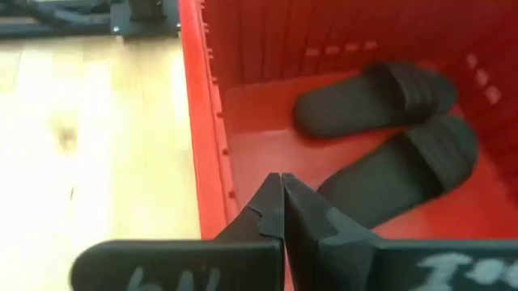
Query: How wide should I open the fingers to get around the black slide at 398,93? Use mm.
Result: 105 mm
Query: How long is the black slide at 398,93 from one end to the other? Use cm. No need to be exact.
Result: 27 cm
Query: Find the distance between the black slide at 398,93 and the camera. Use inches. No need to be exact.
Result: 15 in
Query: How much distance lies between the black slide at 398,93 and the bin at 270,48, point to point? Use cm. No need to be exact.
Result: 20 cm
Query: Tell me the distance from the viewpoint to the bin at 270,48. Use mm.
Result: 382 mm
